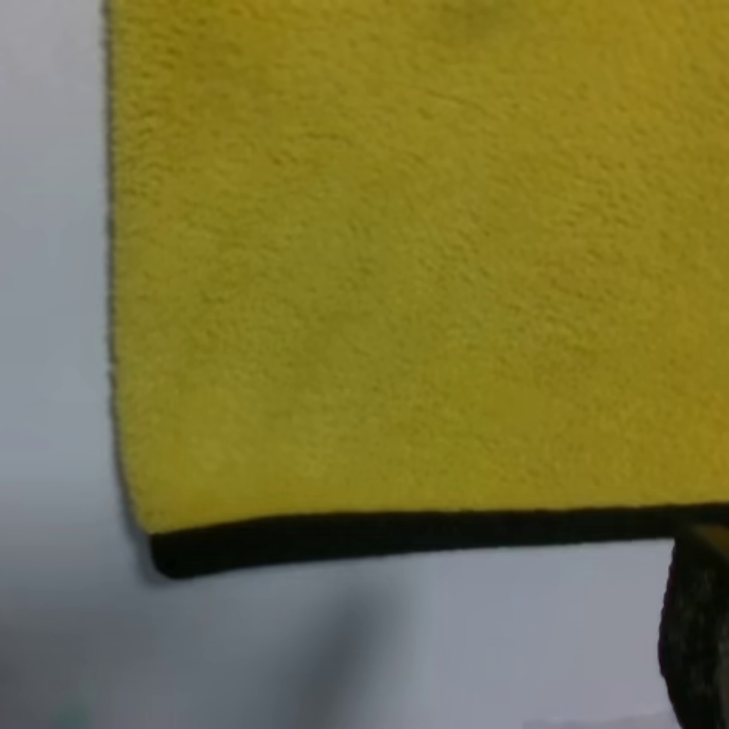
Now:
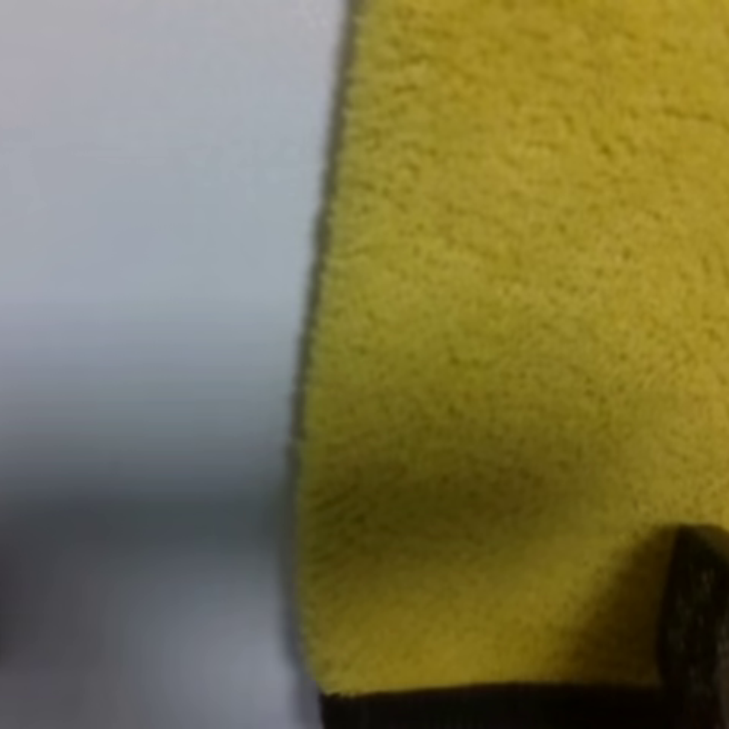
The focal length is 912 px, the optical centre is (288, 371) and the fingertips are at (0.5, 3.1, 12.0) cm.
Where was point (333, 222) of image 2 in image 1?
[115, 217]
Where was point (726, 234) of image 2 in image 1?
[360, 206]
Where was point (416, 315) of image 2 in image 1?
[175, 270]
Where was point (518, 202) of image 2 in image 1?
[229, 196]
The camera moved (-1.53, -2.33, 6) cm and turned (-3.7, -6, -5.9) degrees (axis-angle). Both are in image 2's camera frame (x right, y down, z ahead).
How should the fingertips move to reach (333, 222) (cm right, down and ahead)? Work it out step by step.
In image 1: (115, 217)
Lens distortion: small
Corrected for the turn = (115, 217) rotated by (3.7, 6, 5.9) degrees = (230, 146)
Disparity in x = 230 - 333 = -103 px
Pixels from centre = 230 - 288 = -58 px
Depth = (focal length · move right - pixels from centre · move ahead) / disparity = (912 · (-1.53) - (-58) · 6) / (-103) = (-1395.36 - (-348)) / (-103) = -1047.36 / (-103) = 10.2 cm
Right of the camera = (x - centre x) · depth / focal length = (333 - 288) · 10.2 / 912 = 0.5 cm
Down from the camera = (y - centre y) · depth / focal length = (222 - 371) · 10.2 / 912 = -1.7 cm
Offset = (right, down, depth) - fingertips = (0.5, -1.7, 10.2) - (0.5, 3.1, 12.0) = (0.0, -4.8, -1.8) cm
Between the fingers? no
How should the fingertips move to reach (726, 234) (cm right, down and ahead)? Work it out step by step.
In image 1: (360, 206)
Lens distortion: small
Corrected for the turn = (360, 206) rotated by (3.7, 6, 5.9) degrees = (479, 155)
Disparity in x = 479 - 726 = -247 px
Pixels from centre = 479 - 288 = 191 px
Depth = (focal length · move right - pixels from centre · move ahead) / disparity = (912 · (-1.53) - 191 · 6) / (-247) = (-1395.36 - 1146) / (-247) = -2541.36 / (-247) = 10.3 cm
Right of the camera = (x - centre x) · depth / focal length = (726 - 288) · 10.3 / 912 = 4.9 cm
Down from the camera = (y - centre y) · depth / focal length = (234 - 371) · 10.3 / 912 = -1.5 cm
Offset = (right, down, depth) - fingertips = (4.9, -1.5, 10.3) - (0.5, 3.1, 12.0) = (4.4, -4.6, -1.7) cm
Between the fingers? no
